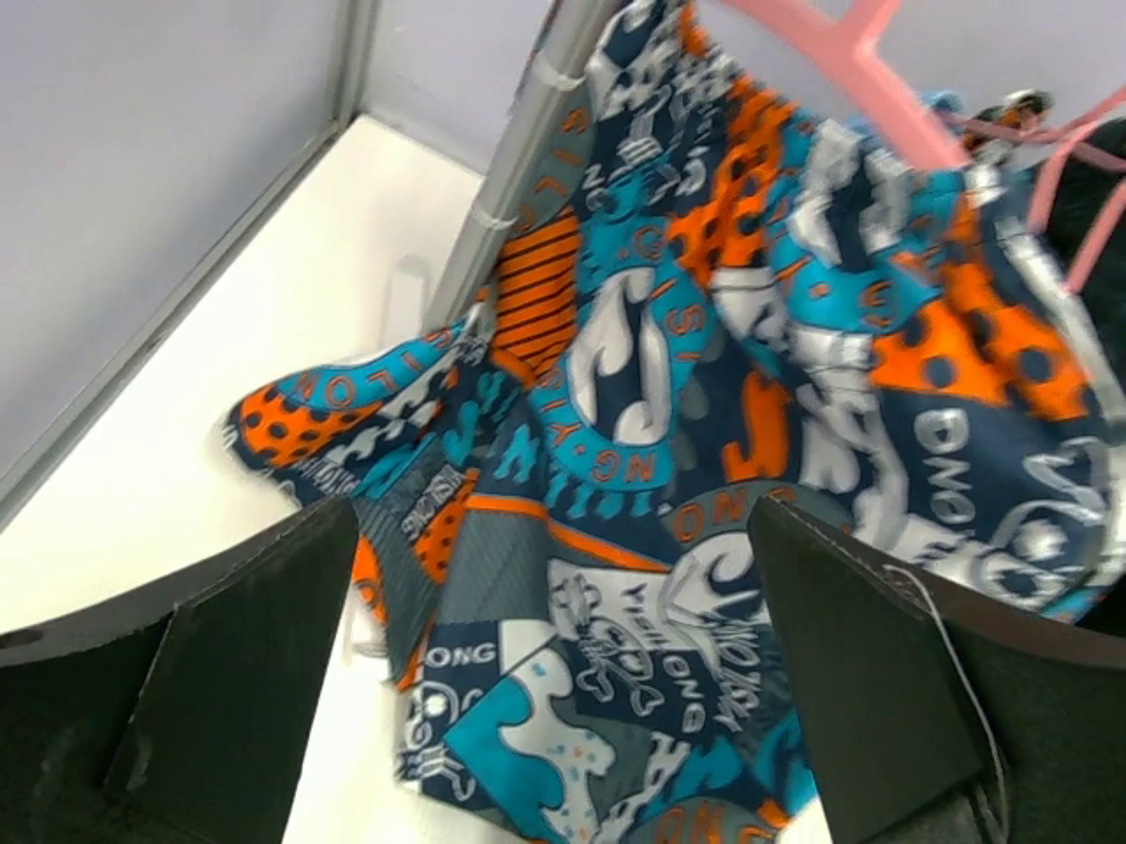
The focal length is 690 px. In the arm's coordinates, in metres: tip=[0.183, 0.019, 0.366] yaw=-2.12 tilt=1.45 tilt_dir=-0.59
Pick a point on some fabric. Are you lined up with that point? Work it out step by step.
Fabric: pixel (736, 308)
Going straight down, the gripper lands at: (344, 746)
Gap right in the image: about 0.116 m
Gap up in the image: about 0.161 m
Image right, in the arm's axes = (cos(yaw), sin(yaw)) = (cos(-2.12), sin(-2.12)) = (-0.522, -0.853)
Image up, in the arm's axes = (-sin(yaw), cos(yaw)) = (0.853, -0.522)
Move = gap right * image right + gap up * image up = 0.116 * (-0.522, -0.853) + 0.161 * (0.853, -0.522) = (0.077, -0.183) m
Goal = tip + move = (0.183, 0.019) + (0.077, -0.183) = (0.260, -0.164) m
Length of the move = sqrt(0.077^2 + (-0.183)^2) = 0.199 m
Lined up (within 0.02 m)? 0.199 >= 0.02, so no
